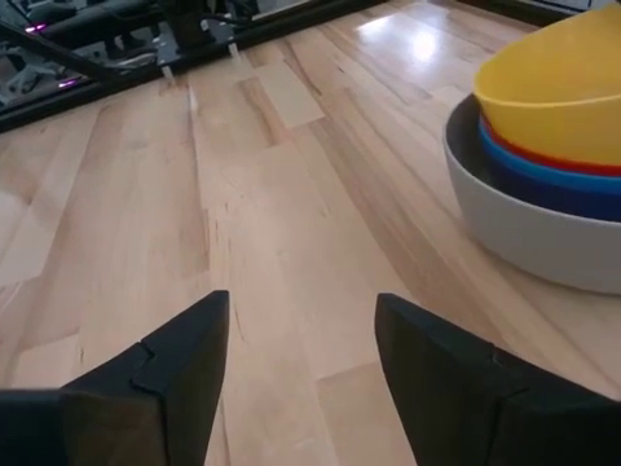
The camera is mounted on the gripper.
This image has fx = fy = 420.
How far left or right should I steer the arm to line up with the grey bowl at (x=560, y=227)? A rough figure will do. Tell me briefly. For the grey bowl at (x=560, y=227): 11 centimeters to the right.
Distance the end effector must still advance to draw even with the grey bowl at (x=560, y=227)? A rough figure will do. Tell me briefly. 7 centimeters or so.
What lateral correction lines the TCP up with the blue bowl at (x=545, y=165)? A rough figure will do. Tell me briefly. From here, 11 centimeters to the right.
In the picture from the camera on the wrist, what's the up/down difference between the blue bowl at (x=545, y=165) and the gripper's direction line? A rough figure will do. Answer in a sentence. The blue bowl at (x=545, y=165) is 2 centimeters up.
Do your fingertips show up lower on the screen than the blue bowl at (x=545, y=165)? Yes.
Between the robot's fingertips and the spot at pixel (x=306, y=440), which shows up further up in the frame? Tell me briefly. In the frame, the robot's fingertips appear further up.
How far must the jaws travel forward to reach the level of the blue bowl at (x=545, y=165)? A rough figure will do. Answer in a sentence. It's 8 centimeters.
